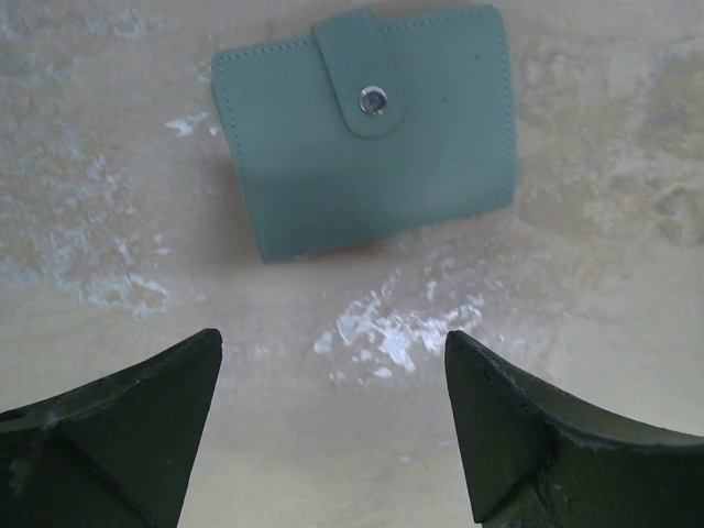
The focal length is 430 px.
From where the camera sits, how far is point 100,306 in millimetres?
182

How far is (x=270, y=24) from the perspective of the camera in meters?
0.159

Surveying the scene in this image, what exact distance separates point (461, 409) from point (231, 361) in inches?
4.29

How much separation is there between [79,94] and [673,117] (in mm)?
244

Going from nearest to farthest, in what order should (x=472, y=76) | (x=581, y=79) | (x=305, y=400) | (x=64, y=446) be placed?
(x=64, y=446), (x=472, y=76), (x=581, y=79), (x=305, y=400)

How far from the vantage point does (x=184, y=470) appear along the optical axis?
118 mm

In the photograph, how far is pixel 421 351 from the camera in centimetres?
20.4

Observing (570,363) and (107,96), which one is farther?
(570,363)

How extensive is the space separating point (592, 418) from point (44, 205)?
0.648 feet

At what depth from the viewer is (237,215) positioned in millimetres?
177

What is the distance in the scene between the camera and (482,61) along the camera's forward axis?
0.501 feet

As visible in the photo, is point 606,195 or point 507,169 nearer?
point 507,169

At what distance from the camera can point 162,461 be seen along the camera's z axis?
0.105m

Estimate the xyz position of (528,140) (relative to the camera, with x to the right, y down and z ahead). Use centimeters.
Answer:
(7.3, -5.4, 18.2)

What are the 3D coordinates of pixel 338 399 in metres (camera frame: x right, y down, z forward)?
(-0.009, 0.064, 0.206)

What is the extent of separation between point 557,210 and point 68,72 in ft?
0.673

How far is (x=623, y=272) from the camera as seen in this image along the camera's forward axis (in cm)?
20.4

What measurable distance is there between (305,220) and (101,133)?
0.280ft

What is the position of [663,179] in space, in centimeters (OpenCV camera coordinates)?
(14.0, -4.0, 19.3)

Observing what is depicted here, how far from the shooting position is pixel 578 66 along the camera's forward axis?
0.575 ft

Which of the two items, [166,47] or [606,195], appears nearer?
[166,47]

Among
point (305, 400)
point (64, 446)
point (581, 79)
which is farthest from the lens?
point (305, 400)

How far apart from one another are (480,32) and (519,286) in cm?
11.0
